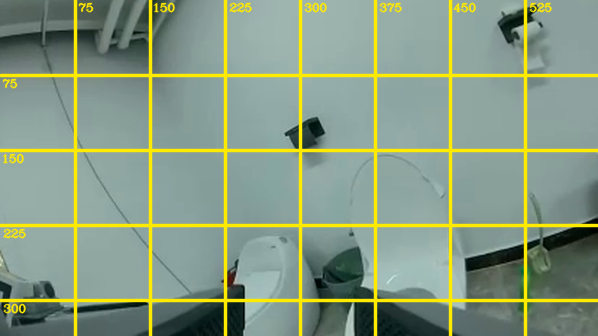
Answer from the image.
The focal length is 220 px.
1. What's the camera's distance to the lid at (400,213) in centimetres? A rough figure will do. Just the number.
75
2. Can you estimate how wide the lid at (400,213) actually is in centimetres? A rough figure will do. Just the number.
34
